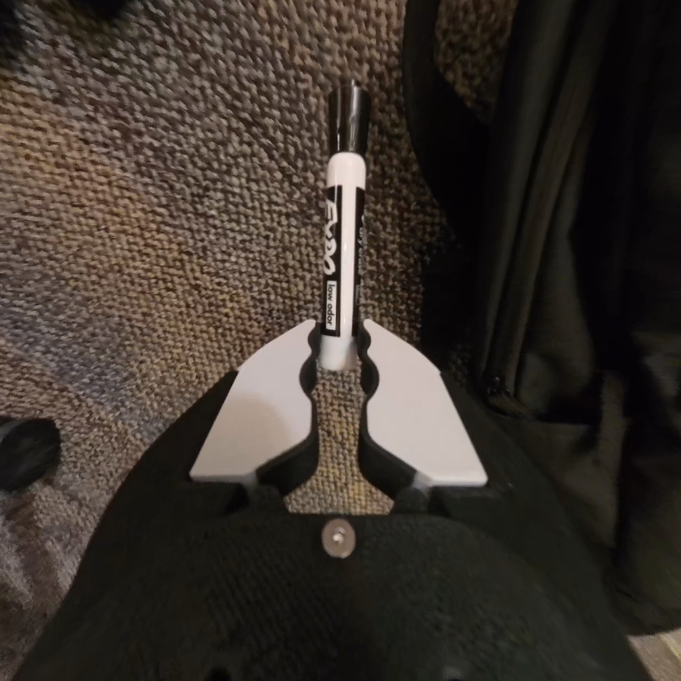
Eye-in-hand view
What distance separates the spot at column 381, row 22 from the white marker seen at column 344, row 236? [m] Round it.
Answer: They're about 0.17 m apart.
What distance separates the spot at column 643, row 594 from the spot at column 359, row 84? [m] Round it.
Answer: They're about 0.39 m apart.
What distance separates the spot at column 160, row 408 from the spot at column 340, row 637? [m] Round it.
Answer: They're about 0.28 m apart.
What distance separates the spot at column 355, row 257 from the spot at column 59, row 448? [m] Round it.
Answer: They're about 0.35 m apart.
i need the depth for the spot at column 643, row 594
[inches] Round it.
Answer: Somewhere near 7 in.
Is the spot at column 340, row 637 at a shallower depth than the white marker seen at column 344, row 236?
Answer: yep
